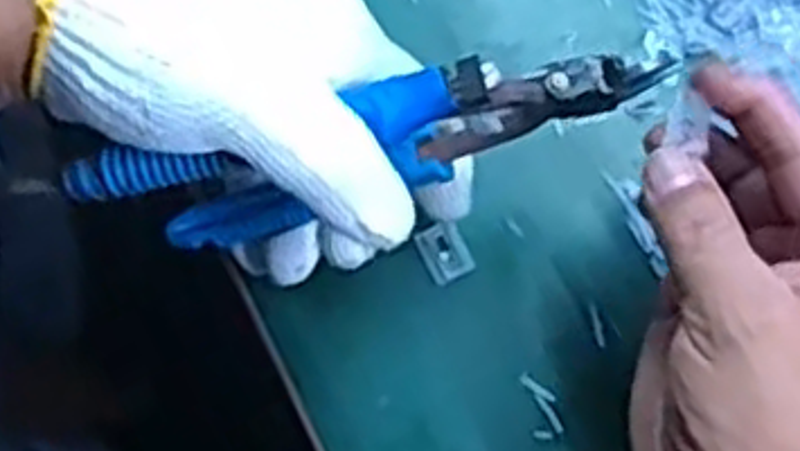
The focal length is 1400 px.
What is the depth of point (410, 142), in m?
0.445
